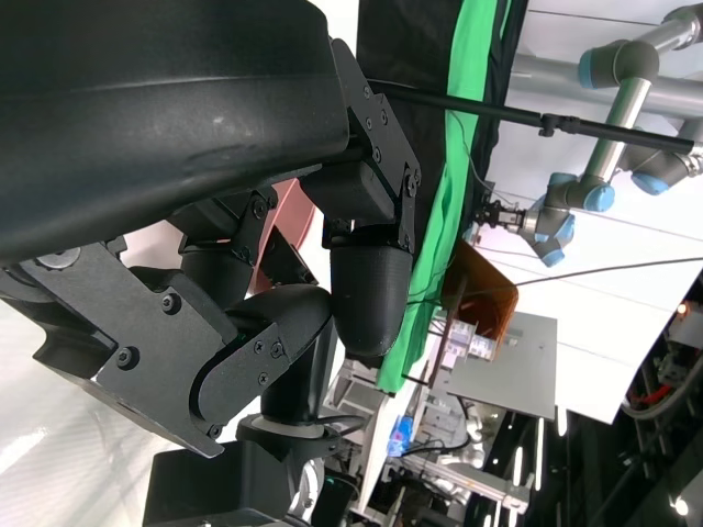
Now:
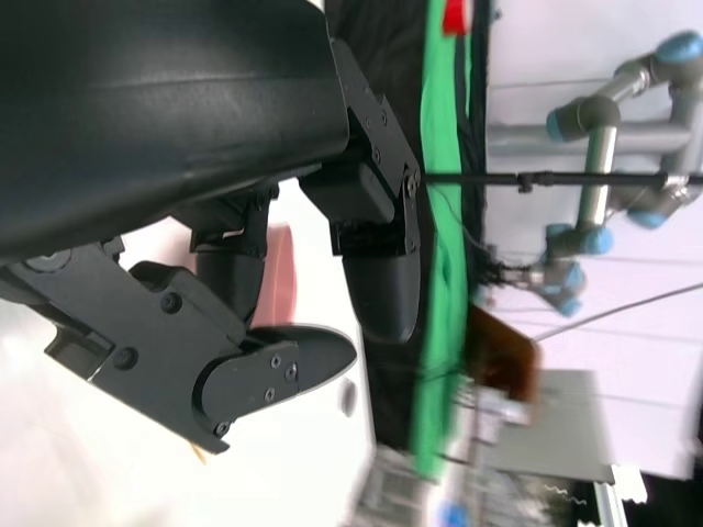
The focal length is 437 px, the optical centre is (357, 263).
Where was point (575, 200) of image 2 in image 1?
[587, 152]
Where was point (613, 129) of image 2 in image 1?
[647, 82]
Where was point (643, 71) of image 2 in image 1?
[694, 23]
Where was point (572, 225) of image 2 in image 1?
[578, 178]
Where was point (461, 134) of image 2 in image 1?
[491, 60]
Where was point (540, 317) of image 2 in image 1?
[523, 262]
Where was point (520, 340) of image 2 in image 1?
[499, 282]
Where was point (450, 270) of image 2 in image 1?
[449, 203]
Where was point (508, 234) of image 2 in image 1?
[511, 174]
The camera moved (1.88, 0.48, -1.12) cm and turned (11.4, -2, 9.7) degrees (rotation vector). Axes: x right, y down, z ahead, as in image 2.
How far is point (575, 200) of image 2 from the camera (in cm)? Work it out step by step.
Match in image 1: (587, 152)
Lens distortion: small
Corrected for the turn = (587, 152) rotated by (-11.4, 2, -9.7) degrees = (583, 202)
Shift in x = 583 - 575 = 8 px, too small to triangulate
Estimated depth ≈ 189.3 cm
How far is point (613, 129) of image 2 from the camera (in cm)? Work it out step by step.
Match in image 1: (647, 82)
Lens distortion: small
Corrected for the turn = (647, 82) rotated by (-11.4, 2, -9.7) degrees = (622, 130)
Shift in x = 622 - 613 = 9 px, too small to triangulate
Estimated depth ≈ 121.8 cm
